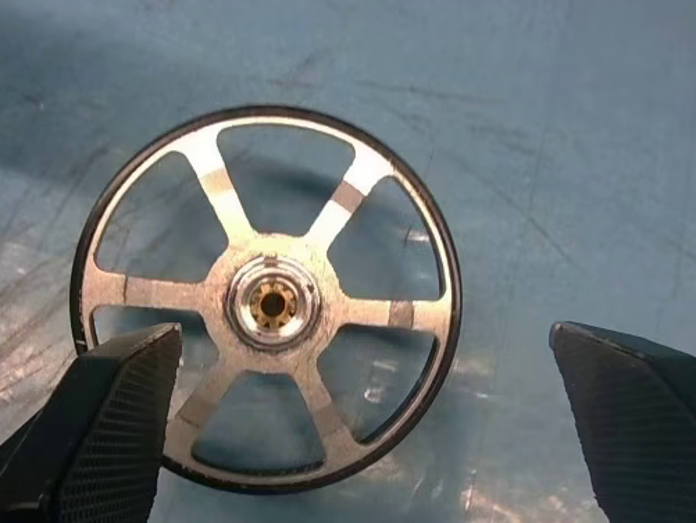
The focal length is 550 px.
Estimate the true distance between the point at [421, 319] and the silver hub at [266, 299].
0.035 metres
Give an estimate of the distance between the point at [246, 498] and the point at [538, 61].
0.157 metres
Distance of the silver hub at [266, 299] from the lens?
0.118 metres
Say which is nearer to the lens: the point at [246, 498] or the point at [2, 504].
The point at [2, 504]
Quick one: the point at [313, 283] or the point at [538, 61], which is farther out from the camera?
The point at [538, 61]
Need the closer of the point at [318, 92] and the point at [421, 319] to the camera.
The point at [421, 319]
